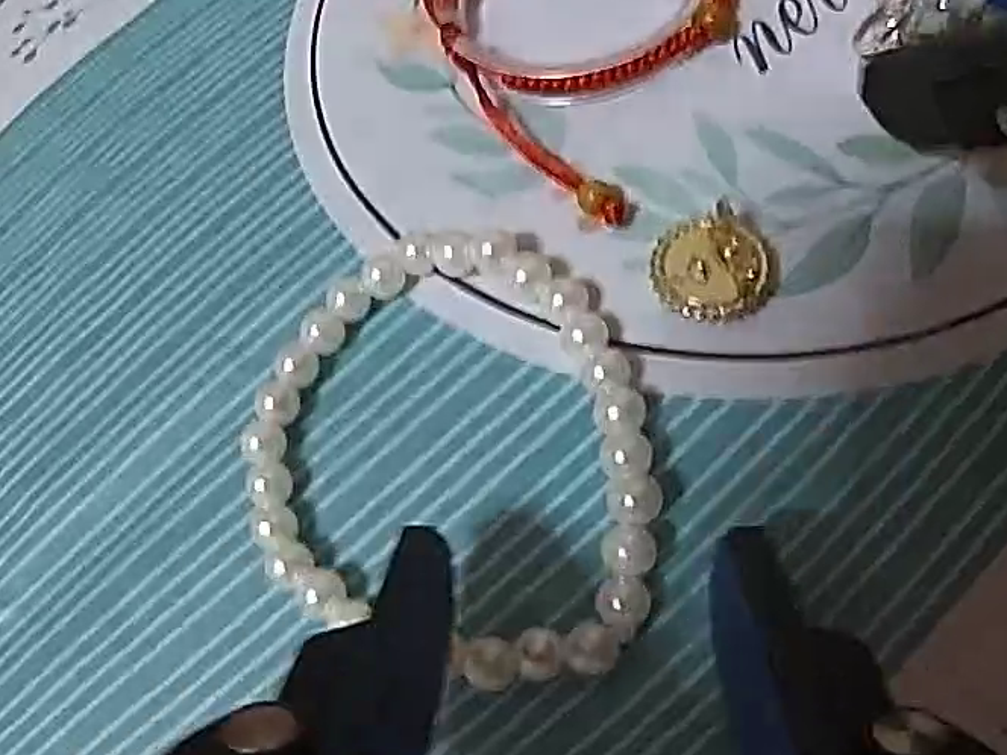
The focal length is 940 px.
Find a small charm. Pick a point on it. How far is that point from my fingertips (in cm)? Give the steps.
Where the fingertips would meet: pixel (563, 565), depth ≈ 13.1 cm
Small charm: pixel (708, 269), depth ≈ 15.2 cm
Ahead = object depth − fingertip depth = 15.2 − 13.1 = 2.1 cm
Right of the fingertips ≈ 2.4 cm
Down from the fingertips ≈ -4.3 cm
Total distance = √(ahead² + right² + down²) = √(2.1² + 2.4² + (-4.3)²) = 5.4 cm
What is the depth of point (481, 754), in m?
0.123
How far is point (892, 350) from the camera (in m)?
0.140
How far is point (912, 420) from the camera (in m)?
0.134
